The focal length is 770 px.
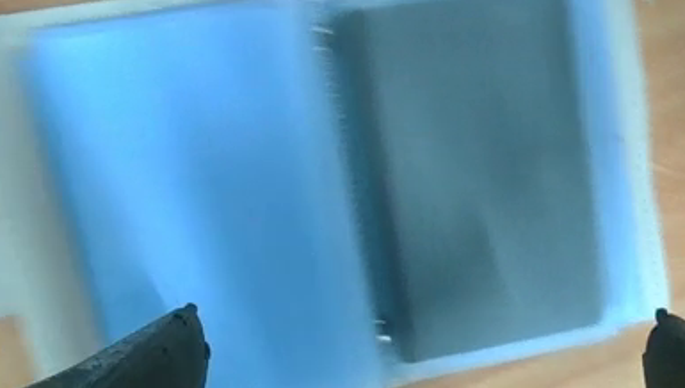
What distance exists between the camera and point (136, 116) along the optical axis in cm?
17.2

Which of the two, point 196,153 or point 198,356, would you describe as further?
point 196,153

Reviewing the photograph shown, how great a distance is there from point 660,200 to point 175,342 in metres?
0.137

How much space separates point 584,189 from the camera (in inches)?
7.30

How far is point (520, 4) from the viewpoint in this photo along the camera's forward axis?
179 millimetres

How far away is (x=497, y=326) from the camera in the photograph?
18.8 cm

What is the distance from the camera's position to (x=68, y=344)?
7.36 inches

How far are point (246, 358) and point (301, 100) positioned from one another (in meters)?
0.061

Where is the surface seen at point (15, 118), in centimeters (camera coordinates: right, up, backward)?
(-7.1, 1.6, -18.0)

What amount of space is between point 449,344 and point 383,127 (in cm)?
5.6

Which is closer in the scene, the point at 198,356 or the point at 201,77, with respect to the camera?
the point at 198,356

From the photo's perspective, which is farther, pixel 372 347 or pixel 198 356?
pixel 372 347

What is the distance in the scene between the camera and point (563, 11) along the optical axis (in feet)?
0.590

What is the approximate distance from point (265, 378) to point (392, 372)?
0.031 meters

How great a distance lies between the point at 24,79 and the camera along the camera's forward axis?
0.588 feet

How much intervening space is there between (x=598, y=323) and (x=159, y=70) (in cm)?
12.1

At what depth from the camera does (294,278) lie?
0.181m

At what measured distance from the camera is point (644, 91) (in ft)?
0.653

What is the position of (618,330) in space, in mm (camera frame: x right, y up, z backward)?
(77, -38, -205)

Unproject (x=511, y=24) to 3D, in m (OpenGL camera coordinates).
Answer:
(0.040, 0.040, -0.179)

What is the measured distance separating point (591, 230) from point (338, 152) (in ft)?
0.216
